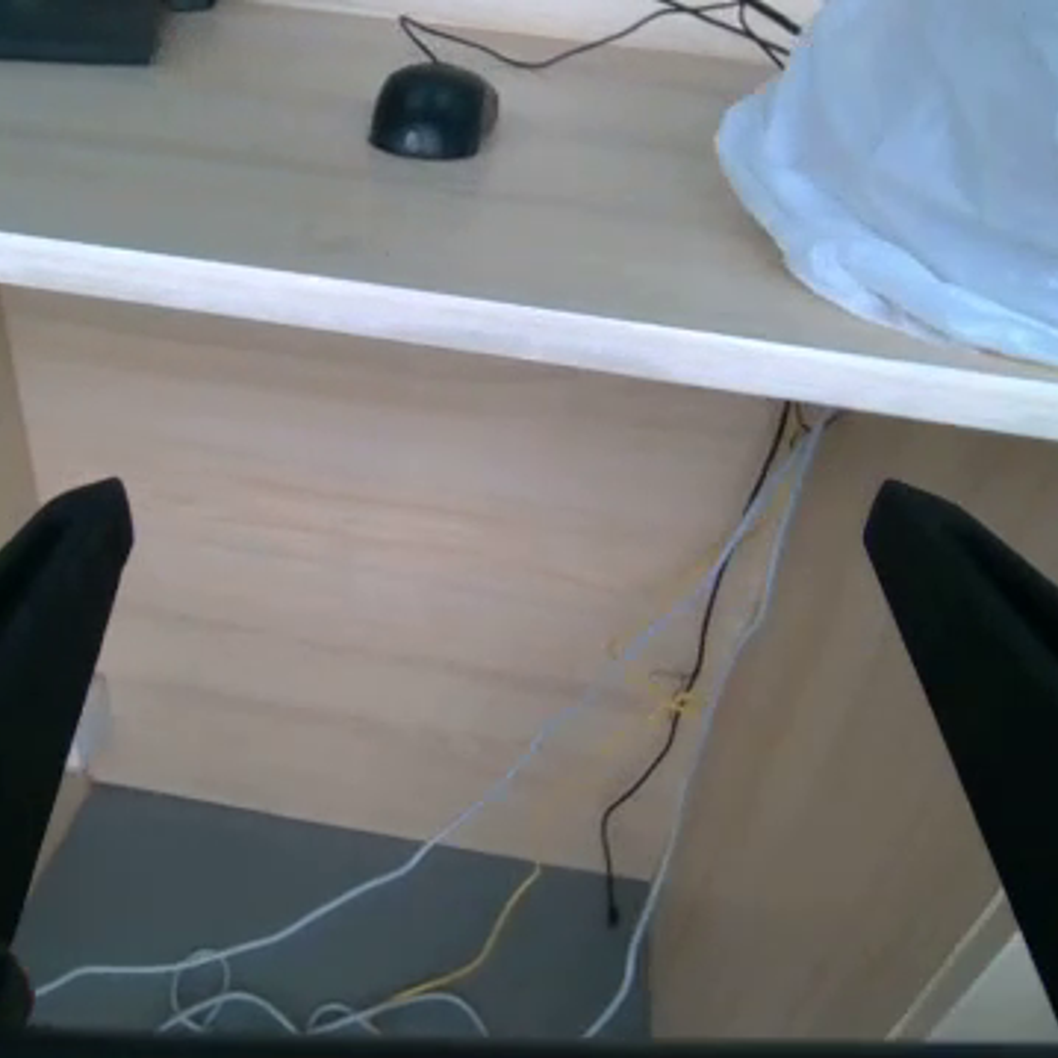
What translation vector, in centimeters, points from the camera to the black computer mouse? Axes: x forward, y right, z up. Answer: 41.6, 0.2, 18.8
